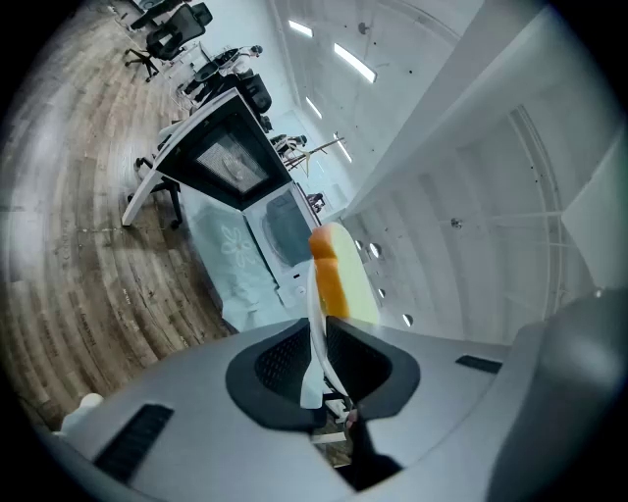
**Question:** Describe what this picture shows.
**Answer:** A gripper holds a piece of bread with a brown crust in front of an open microwave, in a bright room with a wood-look floor and office chairs.

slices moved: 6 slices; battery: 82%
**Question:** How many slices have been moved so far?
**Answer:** 6 slices

**Question:** From the camera, how far is the point at 315,324 (inches)?
**Answer:** 4.1 inches.

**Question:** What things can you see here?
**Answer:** A gripper, a slice of bread, a microwave with its door open, office chairs, ceiling lights and a wooden floor.

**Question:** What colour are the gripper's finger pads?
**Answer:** Black

**Question:** Estimate the extra distance from the camera to point 324,175 compared with point 212,154. Use inches.
**Answer:** 190.5 inches.

